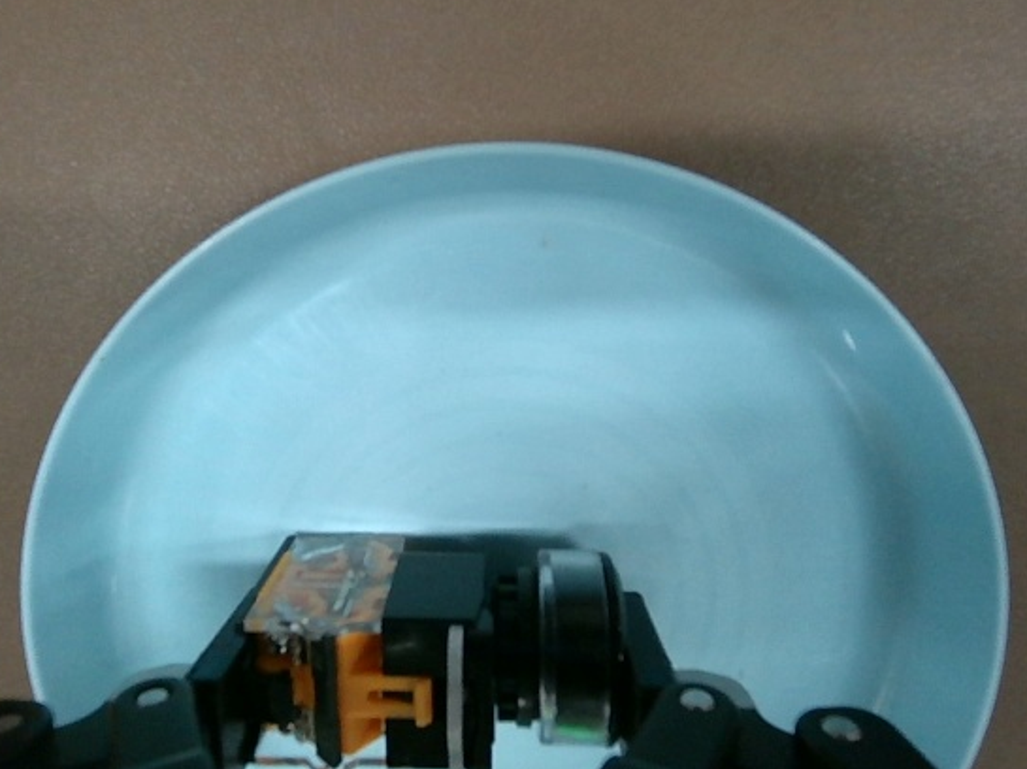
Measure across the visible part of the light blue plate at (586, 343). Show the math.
Physical size ~ 16.5 cm
Opposite edges: (62, 414), (989, 478)
Size in the image = sqrt((989 - 62)**2 + (478 - 414)**2) = 929 px
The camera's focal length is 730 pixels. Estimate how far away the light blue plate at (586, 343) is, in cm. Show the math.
Depth = focal length * physical size / size in the image = 730 * 16.5 / 929 = 13.0 cm
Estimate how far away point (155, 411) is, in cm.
13.6
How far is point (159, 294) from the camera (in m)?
0.13
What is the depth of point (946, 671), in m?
0.14
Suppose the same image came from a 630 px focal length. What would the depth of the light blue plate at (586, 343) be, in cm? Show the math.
Depth = focal length * physical size / size in the image = 630 * 16.5 / 929 = 11.2 cm
